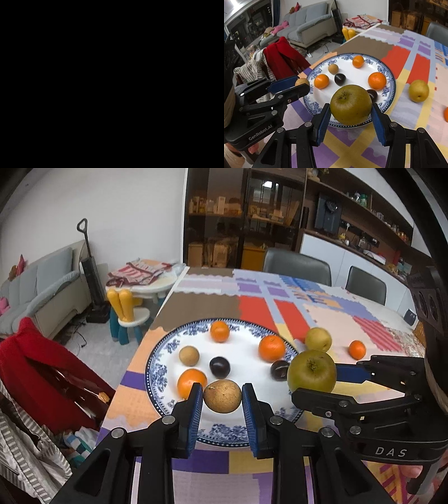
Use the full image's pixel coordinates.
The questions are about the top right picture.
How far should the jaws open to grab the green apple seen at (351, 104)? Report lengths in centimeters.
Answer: The green apple seen at (351, 104): about 4.9 cm.
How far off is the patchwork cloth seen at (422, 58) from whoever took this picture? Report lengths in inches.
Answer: 11.3 in from the camera.
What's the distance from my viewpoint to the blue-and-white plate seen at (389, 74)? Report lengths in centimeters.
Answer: Its depth is about 23.0 cm.
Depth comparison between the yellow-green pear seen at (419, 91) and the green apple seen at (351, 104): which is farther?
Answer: Farther: the yellow-green pear
